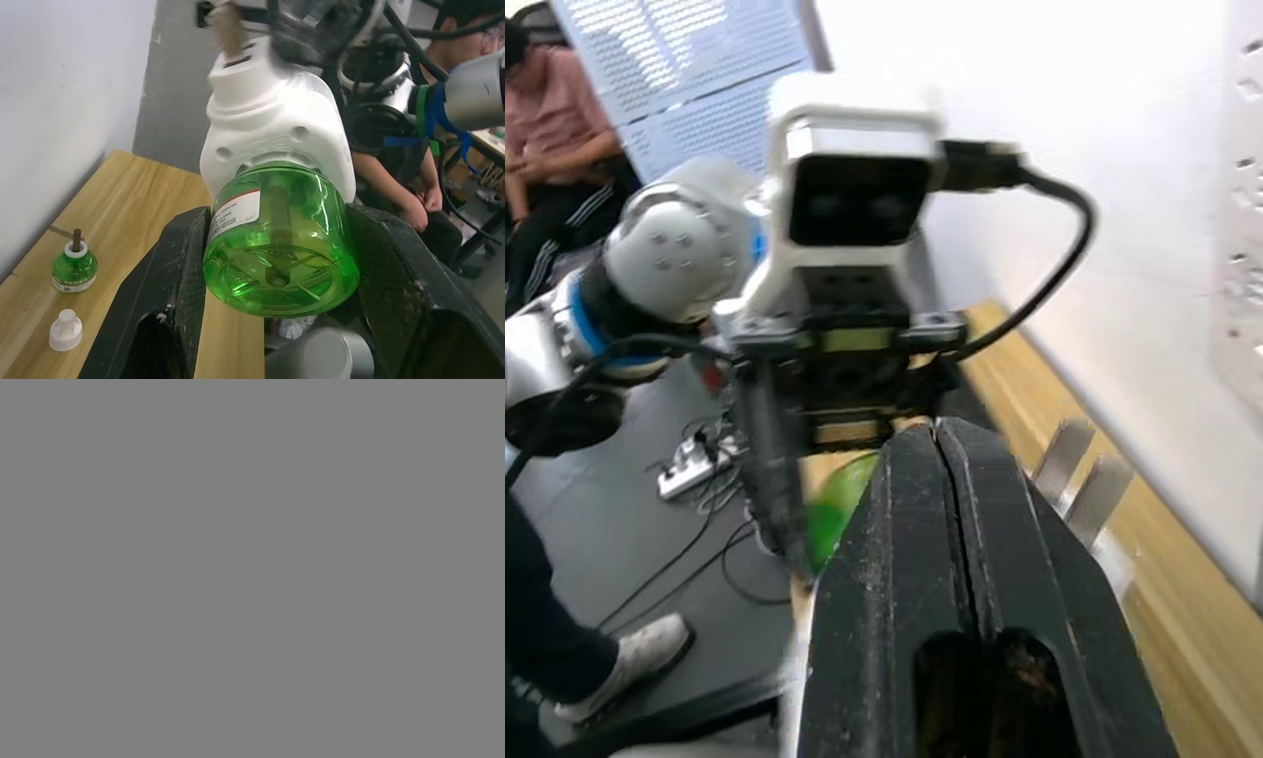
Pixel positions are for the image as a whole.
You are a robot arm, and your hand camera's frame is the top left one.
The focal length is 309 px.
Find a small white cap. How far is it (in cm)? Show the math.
Position in the image: (64, 330)
Opposite edges: (65, 309), (65, 351)
Apparent size = 351 - 309 = 42 px
True size: about 4.0 cm
Depth = focal length * true size / apparent size = 309 * 4.0 / 42 = 29.4 cm
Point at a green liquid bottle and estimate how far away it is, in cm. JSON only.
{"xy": [277, 240], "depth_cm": 7.6}
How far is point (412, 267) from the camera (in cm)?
6.2
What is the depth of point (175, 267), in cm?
6.5
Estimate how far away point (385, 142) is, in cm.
28.2
